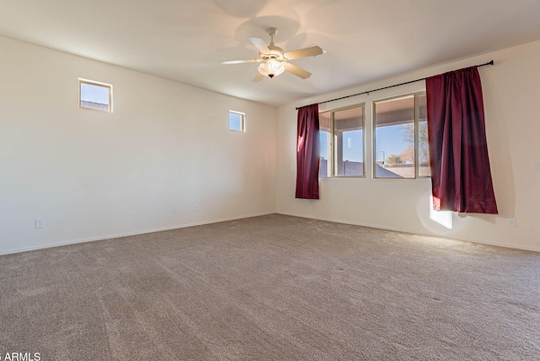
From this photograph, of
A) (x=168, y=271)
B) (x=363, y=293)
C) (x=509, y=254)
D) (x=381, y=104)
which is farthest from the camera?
(x=381, y=104)

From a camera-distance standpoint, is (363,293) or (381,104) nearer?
(363,293)

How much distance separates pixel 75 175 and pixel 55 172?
25 centimetres

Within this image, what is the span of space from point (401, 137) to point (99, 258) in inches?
204

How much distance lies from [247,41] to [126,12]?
143 cm

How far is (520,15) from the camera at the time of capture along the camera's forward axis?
113 inches

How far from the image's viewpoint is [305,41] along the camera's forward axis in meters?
3.32

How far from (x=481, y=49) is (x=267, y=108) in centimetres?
423

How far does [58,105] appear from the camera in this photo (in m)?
3.51

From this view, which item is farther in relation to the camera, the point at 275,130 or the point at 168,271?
the point at 275,130

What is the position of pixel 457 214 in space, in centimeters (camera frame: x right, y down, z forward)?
(297, 54, 397)

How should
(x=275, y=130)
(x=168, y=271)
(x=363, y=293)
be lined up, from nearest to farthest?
(x=363, y=293) < (x=168, y=271) < (x=275, y=130)

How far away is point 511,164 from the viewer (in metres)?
3.59

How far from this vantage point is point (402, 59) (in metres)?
3.90

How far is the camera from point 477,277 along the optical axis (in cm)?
251

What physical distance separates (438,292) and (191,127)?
4.66 m

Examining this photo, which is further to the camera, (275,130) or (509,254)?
(275,130)

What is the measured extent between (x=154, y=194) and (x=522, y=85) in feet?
19.4

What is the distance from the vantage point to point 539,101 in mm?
3406

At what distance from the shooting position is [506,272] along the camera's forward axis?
8.68ft

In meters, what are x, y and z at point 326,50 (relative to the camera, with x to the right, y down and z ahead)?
(0.81, -1.86, 3.58)

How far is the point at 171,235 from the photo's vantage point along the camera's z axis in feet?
13.7

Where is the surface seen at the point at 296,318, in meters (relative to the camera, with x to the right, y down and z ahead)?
(0.18, 0.99, 1.77)
